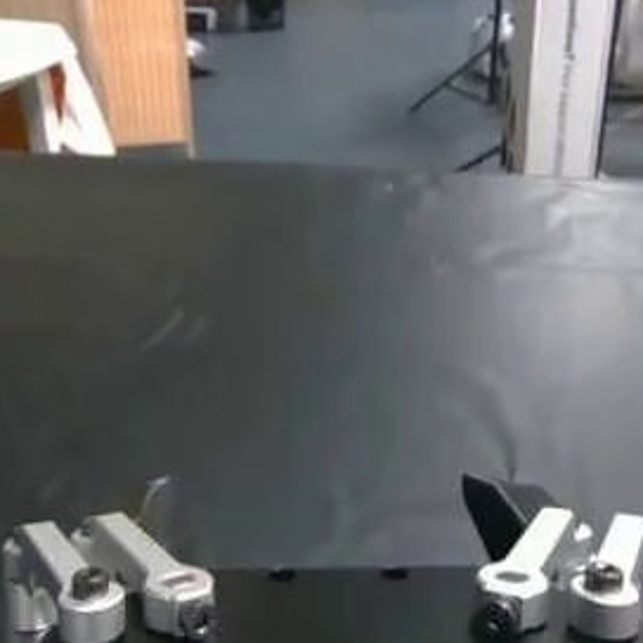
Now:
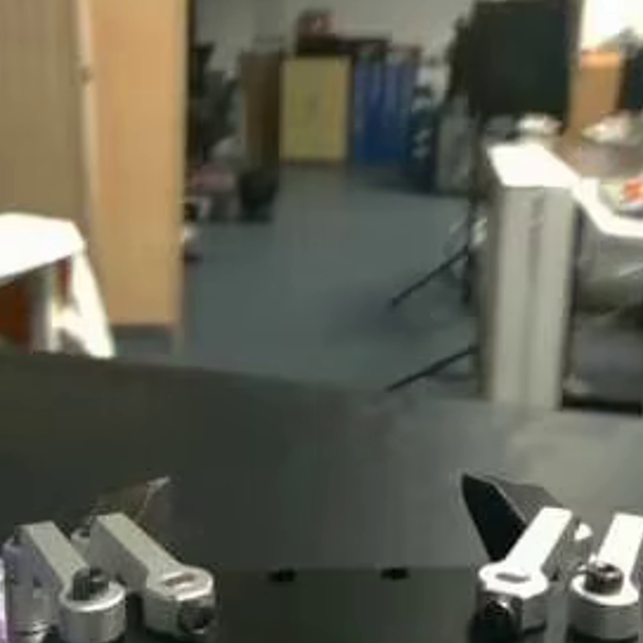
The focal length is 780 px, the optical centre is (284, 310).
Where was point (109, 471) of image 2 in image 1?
[105, 267]
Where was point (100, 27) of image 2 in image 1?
out of view
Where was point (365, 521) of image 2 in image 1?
[390, 302]
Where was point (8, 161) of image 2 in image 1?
out of view
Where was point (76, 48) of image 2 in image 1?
out of view
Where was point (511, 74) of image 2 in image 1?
out of view
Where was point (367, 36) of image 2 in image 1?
out of view
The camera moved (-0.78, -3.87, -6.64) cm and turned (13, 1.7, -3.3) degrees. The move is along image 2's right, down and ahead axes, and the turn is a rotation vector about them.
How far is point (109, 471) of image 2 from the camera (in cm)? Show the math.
Match in image 1: (105, 267)
Lens distortion: small
With the camera's turn undone = (105, 267) rotated by (-13, -1.7, 3.3) degrees = (76, 434)
Parallax in y = 434 − 471 = -37 px
Pixels from centre = 434 − 310 = 124 px
Depth = (focal length × move down − pixels from centre × move ahead) / parallax = (780 × (-3.87) − 124 × (-6.64)) / (-37) = (-3018.6 − (-823.36)) / (-37) = -2195.24 / (-37) = 59.3 cm
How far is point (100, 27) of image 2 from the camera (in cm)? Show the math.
Match in image 1: out of view, so can't triangulate
Depth ≈ 259.1 cm
